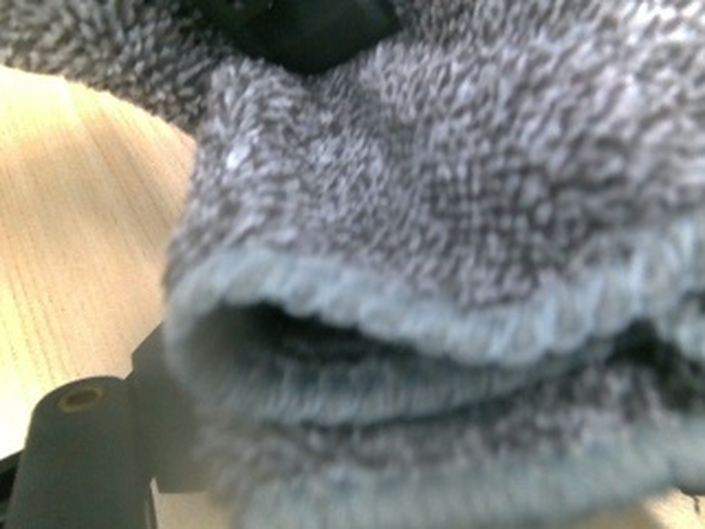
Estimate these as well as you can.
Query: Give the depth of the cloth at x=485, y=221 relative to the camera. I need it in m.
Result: About 0.06m from the camera.
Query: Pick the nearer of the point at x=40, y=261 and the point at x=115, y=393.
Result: The point at x=115, y=393.
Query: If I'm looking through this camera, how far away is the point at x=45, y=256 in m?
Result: Around 0.12m.
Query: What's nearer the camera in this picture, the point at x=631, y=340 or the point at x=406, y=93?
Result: That's the point at x=631, y=340.
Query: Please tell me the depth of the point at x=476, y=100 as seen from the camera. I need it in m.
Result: Around 0.06m.
